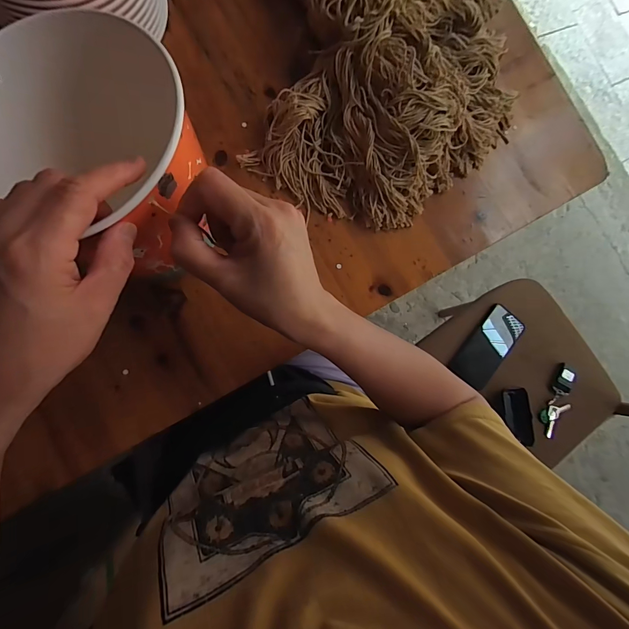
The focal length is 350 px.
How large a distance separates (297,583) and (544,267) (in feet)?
4.30

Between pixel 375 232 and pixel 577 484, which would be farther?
pixel 577 484

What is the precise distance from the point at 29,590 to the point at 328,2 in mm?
890

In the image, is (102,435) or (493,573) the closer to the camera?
(493,573)

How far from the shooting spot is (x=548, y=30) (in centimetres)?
131.7

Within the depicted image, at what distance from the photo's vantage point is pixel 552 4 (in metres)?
1.36

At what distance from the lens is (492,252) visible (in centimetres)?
113.9

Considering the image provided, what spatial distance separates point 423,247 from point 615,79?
5.490ft

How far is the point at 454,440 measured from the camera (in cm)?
29.6

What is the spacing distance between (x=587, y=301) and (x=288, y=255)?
1374 mm

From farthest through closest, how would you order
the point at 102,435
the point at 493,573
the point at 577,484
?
the point at 577,484
the point at 102,435
the point at 493,573

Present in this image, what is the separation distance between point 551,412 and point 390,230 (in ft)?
1.85

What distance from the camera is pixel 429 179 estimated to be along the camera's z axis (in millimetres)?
388

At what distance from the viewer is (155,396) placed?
34.5 centimetres

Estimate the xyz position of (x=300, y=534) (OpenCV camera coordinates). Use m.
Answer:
(-0.010, 0.149, 0.238)

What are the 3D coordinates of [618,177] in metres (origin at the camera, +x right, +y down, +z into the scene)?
(1.044, -0.474, 1.227)

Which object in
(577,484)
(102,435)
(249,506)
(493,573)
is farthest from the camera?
(577,484)

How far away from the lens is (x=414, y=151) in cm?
35.1

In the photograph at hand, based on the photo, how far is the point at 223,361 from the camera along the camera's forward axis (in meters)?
0.36

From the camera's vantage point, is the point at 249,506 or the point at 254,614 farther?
the point at 249,506

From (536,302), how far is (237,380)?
0.62m

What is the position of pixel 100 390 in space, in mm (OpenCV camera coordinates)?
(-208, 74, 338)

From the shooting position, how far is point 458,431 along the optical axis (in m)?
0.30
